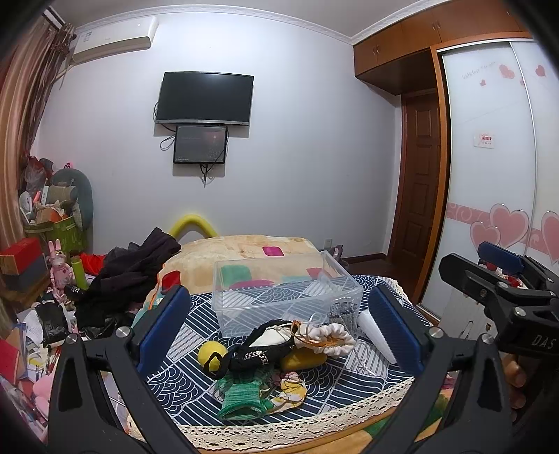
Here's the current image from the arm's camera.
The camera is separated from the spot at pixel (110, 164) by 125.4 cm.
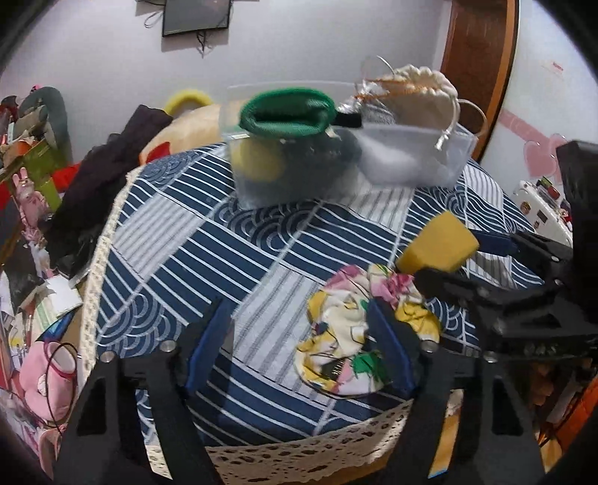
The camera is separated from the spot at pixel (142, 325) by 11.8 cm.
